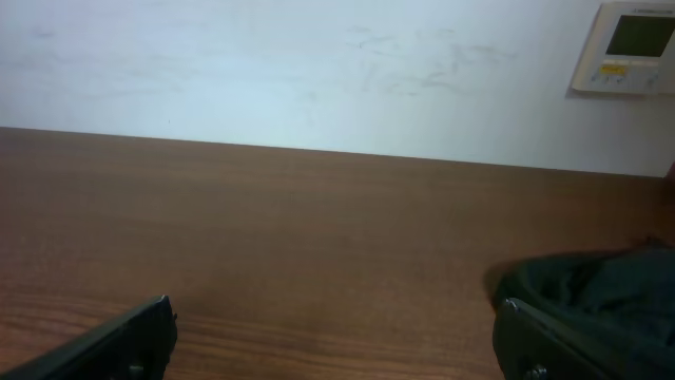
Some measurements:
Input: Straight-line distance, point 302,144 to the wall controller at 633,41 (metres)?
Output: 0.529 m
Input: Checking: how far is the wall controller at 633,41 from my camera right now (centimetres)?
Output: 49.0 cm
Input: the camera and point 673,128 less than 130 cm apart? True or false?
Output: true
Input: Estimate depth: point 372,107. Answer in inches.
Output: 23.3 in
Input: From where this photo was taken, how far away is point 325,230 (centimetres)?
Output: 42.0 cm
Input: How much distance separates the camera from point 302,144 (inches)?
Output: 25.0 in
